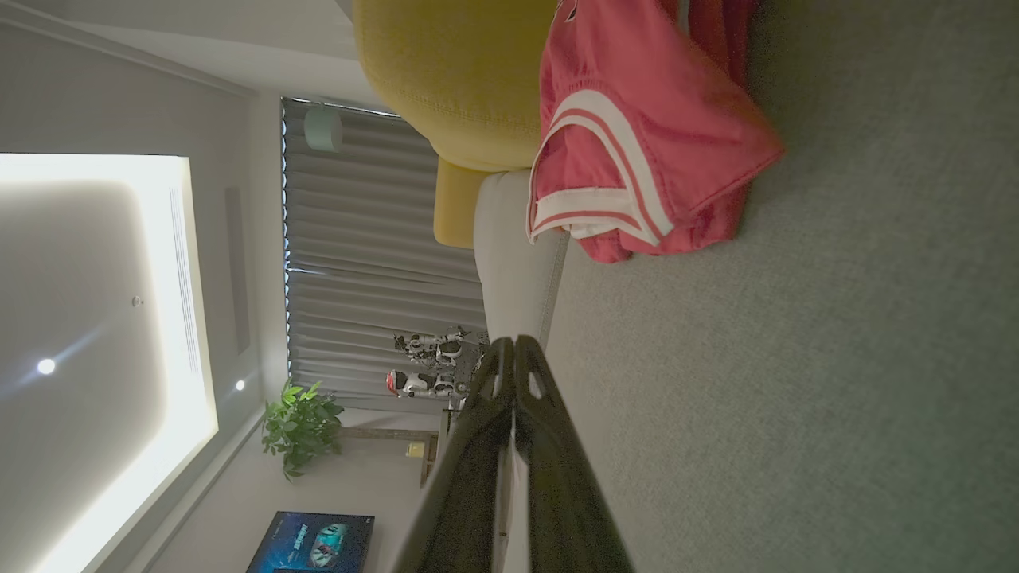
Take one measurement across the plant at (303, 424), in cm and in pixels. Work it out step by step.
Physical size ≈ 71.8 cm
Edges: (271, 452), (332, 400)
Apparent size = √((332 - 271)² + (452 - 400)²) = 80 px
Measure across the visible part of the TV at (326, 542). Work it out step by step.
Physical size ≈ 73.3 cm
Edges: (261, 542), (368, 542)
Apparent size = 368 - 261 = 107 px
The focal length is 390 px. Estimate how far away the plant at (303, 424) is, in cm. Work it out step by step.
Distance from the camera = focal length × physical size / apparent size = 390 × 71.8 / 80 = 350.0 cm
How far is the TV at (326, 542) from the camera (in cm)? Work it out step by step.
Distance from the camera = focal length × physical size / apparent size = 390 × 73.3 / 107 = 267.2 cm
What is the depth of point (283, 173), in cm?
353.4
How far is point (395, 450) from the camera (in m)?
3.635
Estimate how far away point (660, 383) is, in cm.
21.3
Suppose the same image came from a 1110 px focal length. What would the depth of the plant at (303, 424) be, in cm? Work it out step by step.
Distance from the camera = focal length × physical size / apparent size = 1110 × 71.8 / 80 = 996.2 cm
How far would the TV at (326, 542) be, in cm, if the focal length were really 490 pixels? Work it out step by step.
Distance from the camera = focal length × physical size / apparent size = 490 × 73.3 / 107 = 335.7 cm
